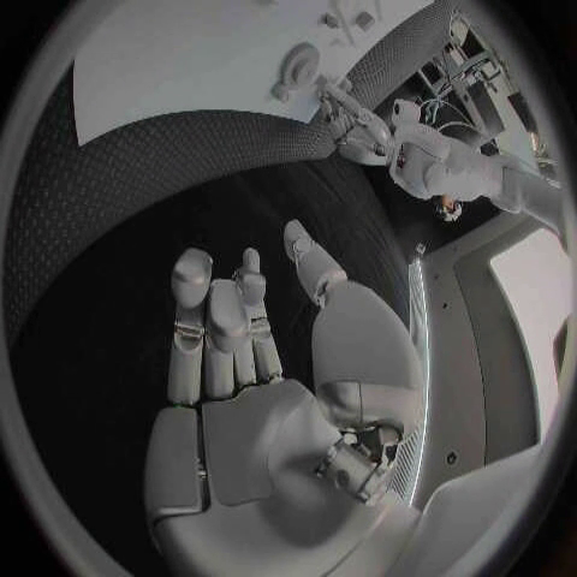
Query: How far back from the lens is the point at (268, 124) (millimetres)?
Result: 231 millimetres
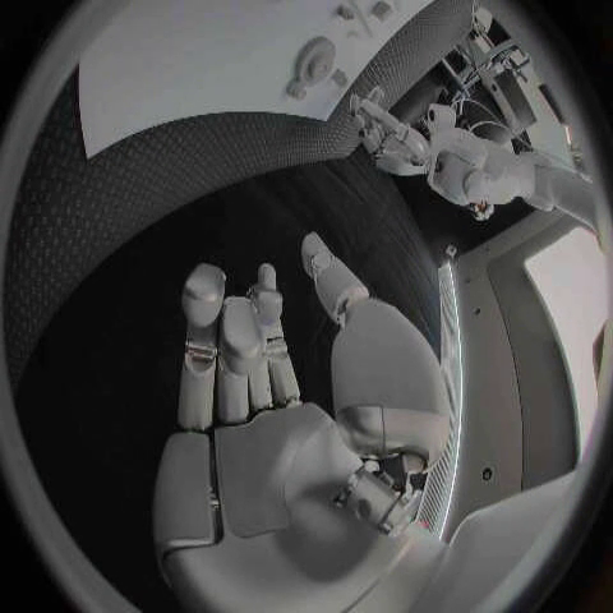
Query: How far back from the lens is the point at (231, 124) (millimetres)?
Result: 157 millimetres
